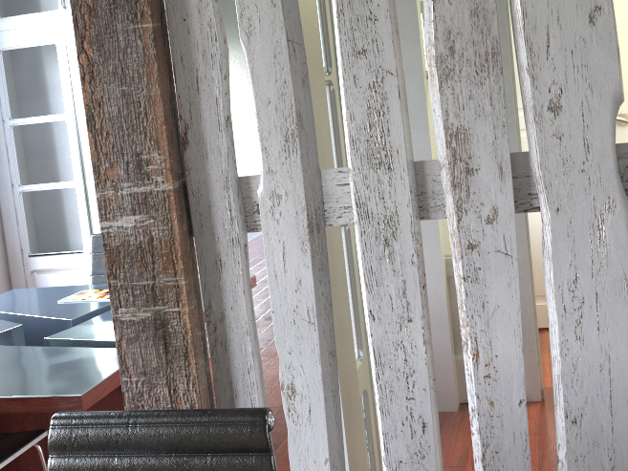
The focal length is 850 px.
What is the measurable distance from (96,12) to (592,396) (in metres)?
1.25

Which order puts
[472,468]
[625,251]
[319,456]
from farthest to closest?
[472,468] > [319,456] > [625,251]

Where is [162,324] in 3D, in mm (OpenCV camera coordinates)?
(-315, 184, 1814)

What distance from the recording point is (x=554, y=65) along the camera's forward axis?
1.55 meters

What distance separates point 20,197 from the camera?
5591 mm

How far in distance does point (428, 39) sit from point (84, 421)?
37.3 inches

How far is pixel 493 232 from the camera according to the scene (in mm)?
1635

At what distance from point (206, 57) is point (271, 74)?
0.14 metres

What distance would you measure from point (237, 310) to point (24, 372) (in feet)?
5.60

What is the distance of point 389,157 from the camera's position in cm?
166

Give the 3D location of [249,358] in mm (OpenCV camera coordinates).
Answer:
(-136, 258, 1820)

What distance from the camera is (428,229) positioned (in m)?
3.94

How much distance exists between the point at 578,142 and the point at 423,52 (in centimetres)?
240

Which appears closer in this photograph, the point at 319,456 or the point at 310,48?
the point at 319,456

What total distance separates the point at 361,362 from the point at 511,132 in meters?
1.67

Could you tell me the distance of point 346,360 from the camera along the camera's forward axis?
214 cm

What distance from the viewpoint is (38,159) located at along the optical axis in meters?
5.90

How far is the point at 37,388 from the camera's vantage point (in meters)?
3.00

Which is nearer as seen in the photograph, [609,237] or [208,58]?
[609,237]

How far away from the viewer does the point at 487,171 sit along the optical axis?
1615 millimetres

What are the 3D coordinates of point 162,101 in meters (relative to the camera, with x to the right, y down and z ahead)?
(-0.31, -0.27, 1.72)

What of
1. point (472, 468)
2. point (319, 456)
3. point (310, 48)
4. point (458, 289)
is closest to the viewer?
point (458, 289)
